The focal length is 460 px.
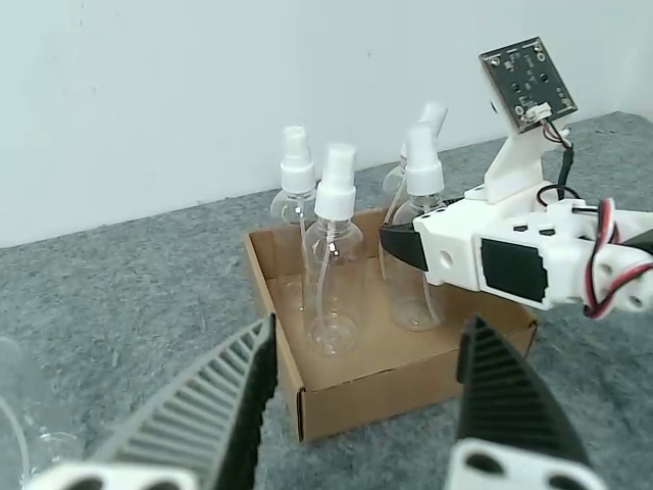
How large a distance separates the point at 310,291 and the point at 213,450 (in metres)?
0.230

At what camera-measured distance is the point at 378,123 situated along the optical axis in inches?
20.64

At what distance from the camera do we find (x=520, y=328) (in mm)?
303

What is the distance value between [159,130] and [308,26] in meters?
0.172

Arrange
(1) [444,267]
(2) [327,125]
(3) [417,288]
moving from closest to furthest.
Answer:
(1) [444,267] < (3) [417,288] < (2) [327,125]

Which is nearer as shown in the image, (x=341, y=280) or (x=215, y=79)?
(x=341, y=280)

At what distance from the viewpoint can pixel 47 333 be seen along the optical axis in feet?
1.138

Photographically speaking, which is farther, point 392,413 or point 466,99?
point 466,99

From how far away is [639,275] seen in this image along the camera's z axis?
0.167 m

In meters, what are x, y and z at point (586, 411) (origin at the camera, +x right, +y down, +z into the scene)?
(0.168, 0.104, 0.297)

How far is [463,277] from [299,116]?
12.24 inches

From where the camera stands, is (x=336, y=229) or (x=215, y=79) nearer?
(x=336, y=229)

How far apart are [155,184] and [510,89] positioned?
0.366 meters

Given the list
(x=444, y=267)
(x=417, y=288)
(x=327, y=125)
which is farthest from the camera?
(x=327, y=125)

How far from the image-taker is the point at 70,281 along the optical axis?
1.277ft

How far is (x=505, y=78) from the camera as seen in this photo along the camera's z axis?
205 millimetres

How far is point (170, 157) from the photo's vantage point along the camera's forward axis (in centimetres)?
46.0

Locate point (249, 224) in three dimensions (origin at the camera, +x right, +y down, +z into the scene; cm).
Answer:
(-7.3, -2.5, 45.0)

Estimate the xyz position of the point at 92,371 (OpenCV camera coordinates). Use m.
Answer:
(-0.160, 0.084, 0.319)

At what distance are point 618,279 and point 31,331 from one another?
37.7 cm

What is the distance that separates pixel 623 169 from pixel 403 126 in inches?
10.16

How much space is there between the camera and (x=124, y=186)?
1.506 ft

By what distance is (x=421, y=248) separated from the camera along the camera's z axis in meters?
0.250
